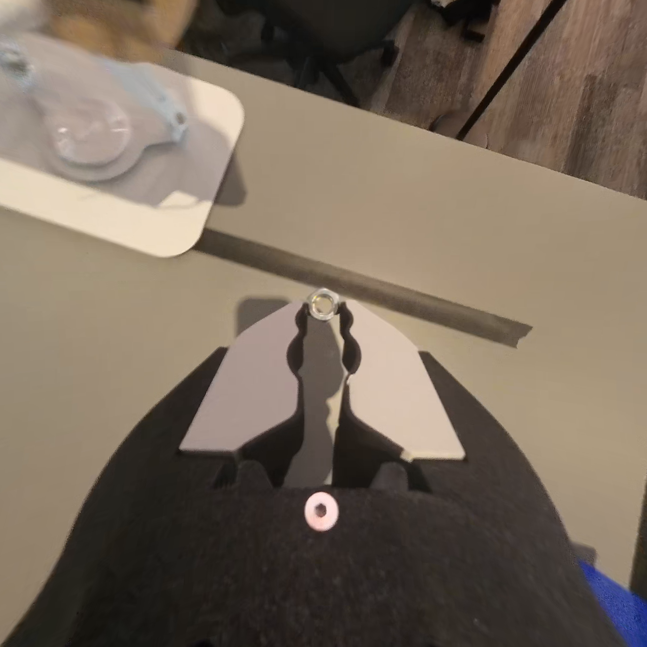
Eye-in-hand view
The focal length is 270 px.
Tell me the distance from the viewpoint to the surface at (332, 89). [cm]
Approximately 106.1cm
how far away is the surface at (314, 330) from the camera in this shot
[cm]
Approximately 24.2cm
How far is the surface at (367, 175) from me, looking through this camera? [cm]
Approximately 25.7cm
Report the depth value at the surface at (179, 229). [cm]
Approximately 23.8cm
